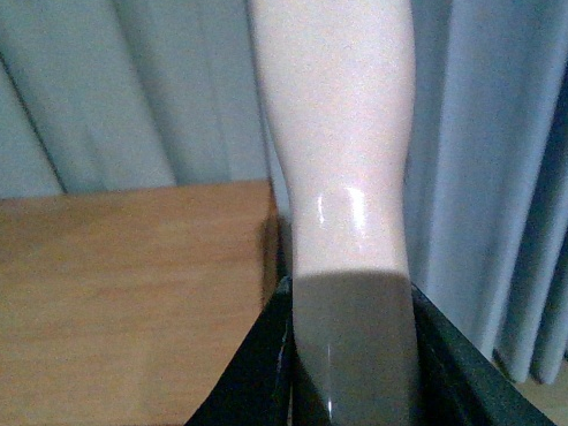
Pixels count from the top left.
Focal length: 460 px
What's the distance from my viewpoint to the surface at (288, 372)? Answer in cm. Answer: The camera is 8.0 centimeters from the surface at (288, 372).
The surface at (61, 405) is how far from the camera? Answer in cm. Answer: Roughly 45.5 centimeters.
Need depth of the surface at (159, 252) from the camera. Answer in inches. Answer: Approximately 25.0 inches.
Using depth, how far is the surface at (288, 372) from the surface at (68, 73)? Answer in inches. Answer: About 27.1 inches, straight-line.
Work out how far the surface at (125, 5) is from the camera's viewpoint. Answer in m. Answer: About 0.604 meters.
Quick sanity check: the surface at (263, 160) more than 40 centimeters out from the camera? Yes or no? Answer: yes
